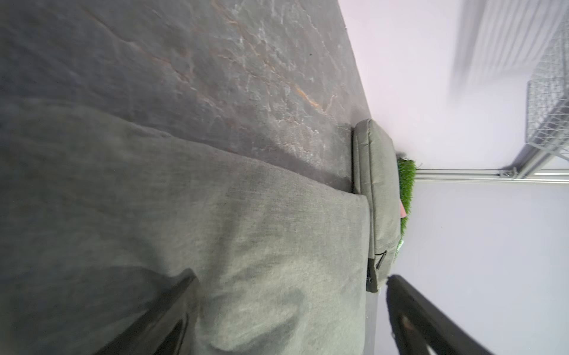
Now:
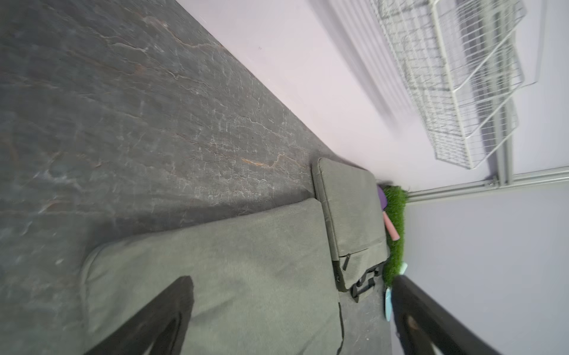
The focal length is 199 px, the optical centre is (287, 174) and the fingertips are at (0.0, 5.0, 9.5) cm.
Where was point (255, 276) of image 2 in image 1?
[320, 288]
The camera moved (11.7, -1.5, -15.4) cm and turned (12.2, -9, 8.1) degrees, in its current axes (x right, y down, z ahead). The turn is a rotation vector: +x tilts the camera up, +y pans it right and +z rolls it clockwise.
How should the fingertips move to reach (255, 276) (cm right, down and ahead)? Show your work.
In image 1: (320, 288)
Lens distortion: small
With the camera's turn undone = (320, 288) rotated by (-12.2, 9, -8.1) degrees = (385, 351)
Disparity in x = 385 - 255 = 130 px
Pixels from centre = 385 - 287 = 98 px
Depth = (focal length · move right - pixels from centre · move ahead) / disparity = (199 · 11.7 - 98 · (-15.4)) / 130 = (2328.3 - (-1509.2)) / 130 = 3837.5 / 130 = 29.5 cm
Right of the camera ≈ -4.7 cm
Down from the camera ≈ 14.1 cm
Offset = (right, down, depth) - fingertips = (-4.7, 14.1, 29.5) - (0.0, 5.0, 9.5) = (-4.7, 9.1, 20.0) cm
Would closing now pinch that exact spot? no
